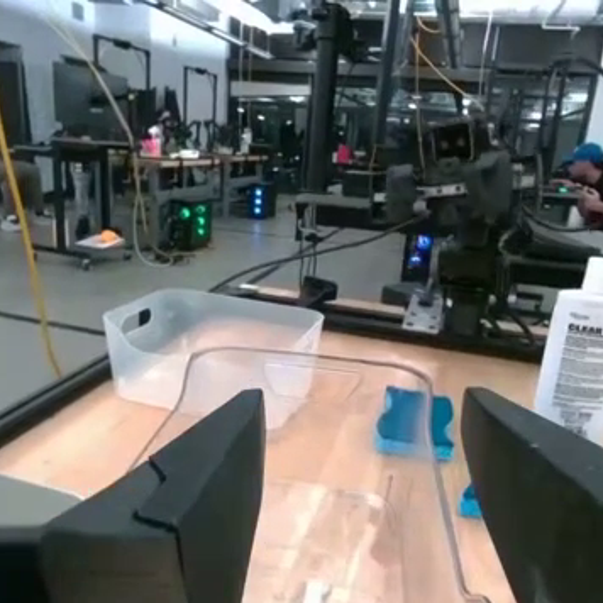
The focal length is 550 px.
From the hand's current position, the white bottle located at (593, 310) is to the right.
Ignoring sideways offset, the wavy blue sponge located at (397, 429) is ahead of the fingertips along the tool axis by 34.1 centimetres.
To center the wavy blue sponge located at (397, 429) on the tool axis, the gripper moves 6.9 centimetres to the right and 22.0 centimetres down.
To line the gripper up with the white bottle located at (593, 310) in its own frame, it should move 22.4 centimetres to the right and 10.0 centimetres down.
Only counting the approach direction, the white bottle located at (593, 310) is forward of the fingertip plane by 33.0 centimetres.
